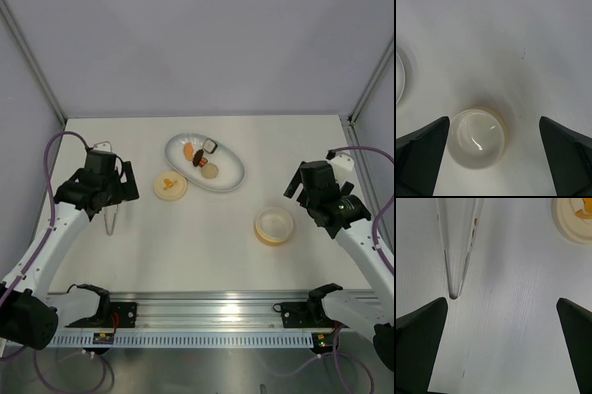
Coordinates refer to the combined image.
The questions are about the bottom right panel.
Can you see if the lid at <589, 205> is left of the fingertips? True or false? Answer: false
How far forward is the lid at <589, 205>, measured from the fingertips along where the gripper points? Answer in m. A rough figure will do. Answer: Around 0.20 metres to go.
